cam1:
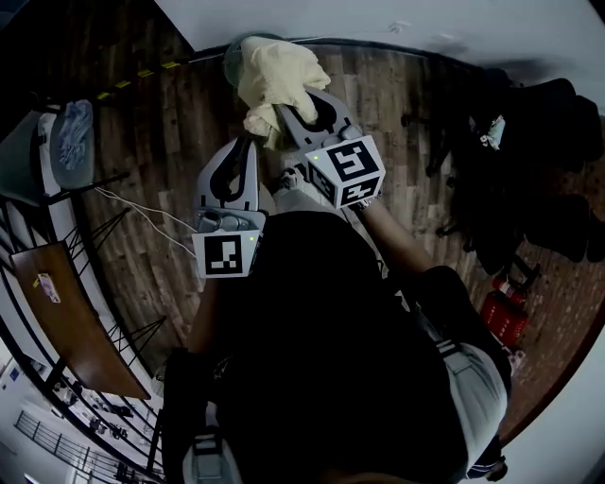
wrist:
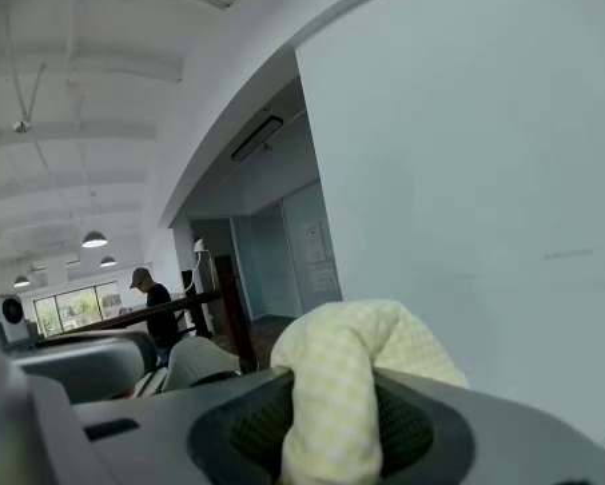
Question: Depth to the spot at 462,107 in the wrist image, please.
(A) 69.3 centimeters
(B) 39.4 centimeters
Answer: B

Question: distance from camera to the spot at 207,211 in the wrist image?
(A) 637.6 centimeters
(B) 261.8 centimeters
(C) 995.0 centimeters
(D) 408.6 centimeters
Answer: D

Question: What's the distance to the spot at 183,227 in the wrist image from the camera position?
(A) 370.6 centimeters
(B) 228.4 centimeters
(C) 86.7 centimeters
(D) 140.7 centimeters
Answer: A

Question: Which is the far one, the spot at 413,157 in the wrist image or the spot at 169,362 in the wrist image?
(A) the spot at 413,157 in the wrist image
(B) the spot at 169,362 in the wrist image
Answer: B

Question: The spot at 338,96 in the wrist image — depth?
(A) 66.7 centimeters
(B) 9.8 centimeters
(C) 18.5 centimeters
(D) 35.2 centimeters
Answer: A

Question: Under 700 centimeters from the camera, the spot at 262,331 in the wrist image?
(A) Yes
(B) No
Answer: A

